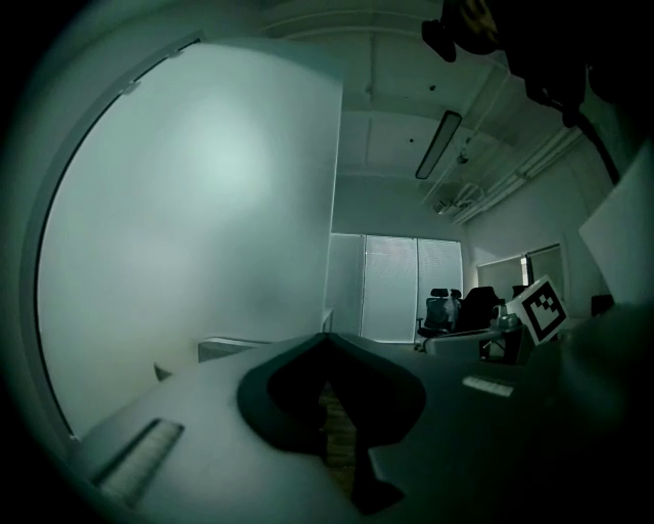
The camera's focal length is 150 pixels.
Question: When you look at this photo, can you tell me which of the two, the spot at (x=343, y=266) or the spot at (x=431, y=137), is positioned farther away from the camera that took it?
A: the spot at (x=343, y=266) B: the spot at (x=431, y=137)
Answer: A

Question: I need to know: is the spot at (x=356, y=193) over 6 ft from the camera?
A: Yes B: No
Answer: A

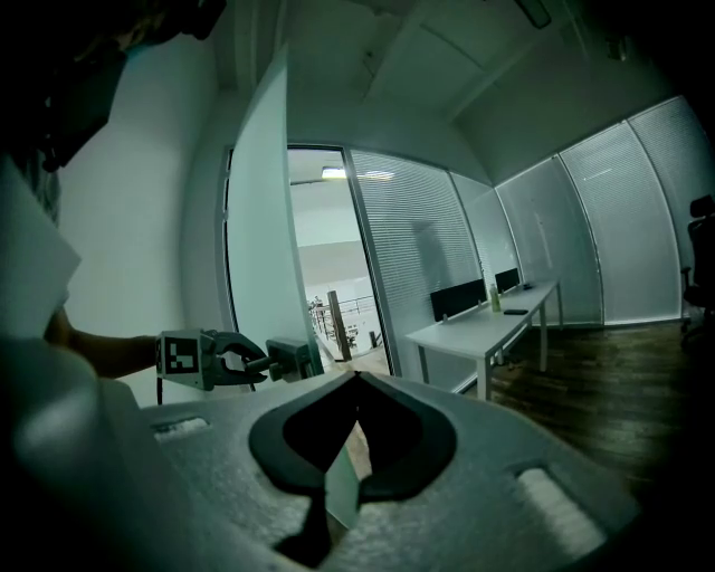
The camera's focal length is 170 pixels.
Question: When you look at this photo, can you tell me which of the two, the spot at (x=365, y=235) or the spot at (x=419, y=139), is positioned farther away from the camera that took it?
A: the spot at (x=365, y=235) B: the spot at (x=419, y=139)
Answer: B

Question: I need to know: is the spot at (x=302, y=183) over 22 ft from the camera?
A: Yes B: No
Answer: B

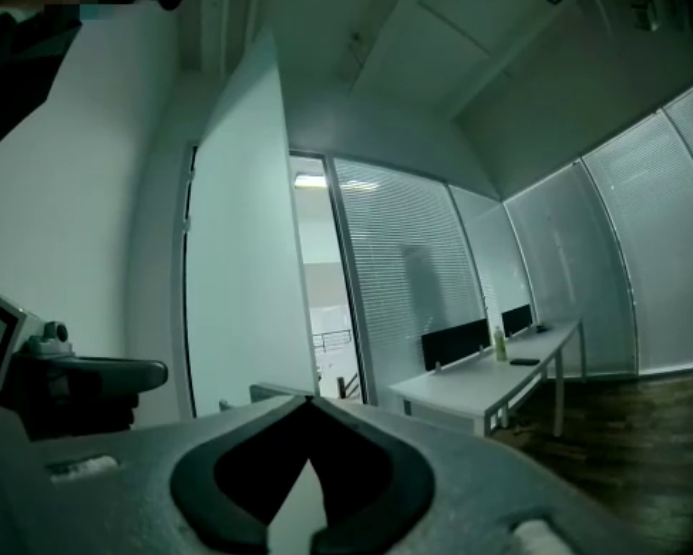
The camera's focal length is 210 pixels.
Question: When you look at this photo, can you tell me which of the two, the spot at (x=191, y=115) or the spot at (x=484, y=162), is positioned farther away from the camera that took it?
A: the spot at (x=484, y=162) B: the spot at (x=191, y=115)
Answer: A

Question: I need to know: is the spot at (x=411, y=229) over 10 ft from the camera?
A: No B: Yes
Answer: A

